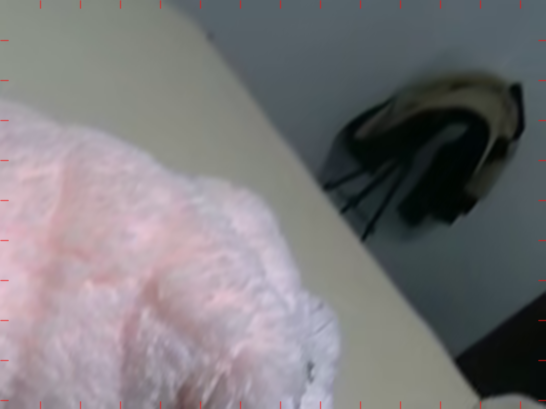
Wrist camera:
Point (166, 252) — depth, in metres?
0.101
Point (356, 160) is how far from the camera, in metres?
2.067
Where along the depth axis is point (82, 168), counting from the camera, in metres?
0.106
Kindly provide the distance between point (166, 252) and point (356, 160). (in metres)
1.979
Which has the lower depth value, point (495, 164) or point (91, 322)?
point (91, 322)
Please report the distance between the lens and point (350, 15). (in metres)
1.699
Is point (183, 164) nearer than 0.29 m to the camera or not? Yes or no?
No.
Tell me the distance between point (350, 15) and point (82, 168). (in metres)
1.642
